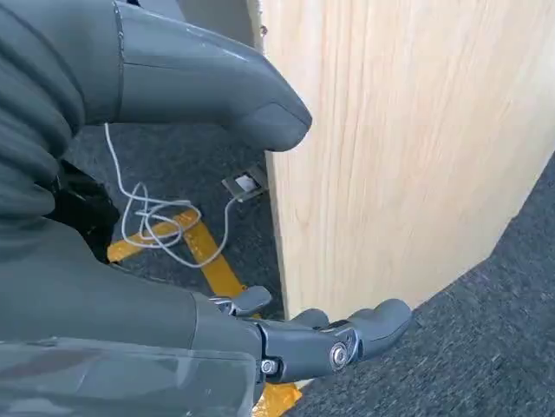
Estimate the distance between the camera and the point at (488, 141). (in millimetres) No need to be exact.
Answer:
496
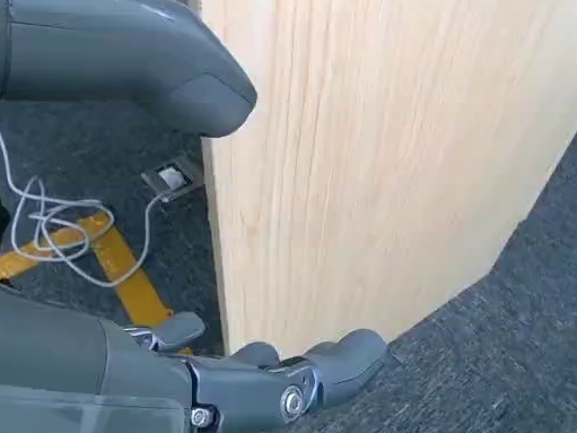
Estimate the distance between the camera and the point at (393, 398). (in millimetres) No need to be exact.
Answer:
798
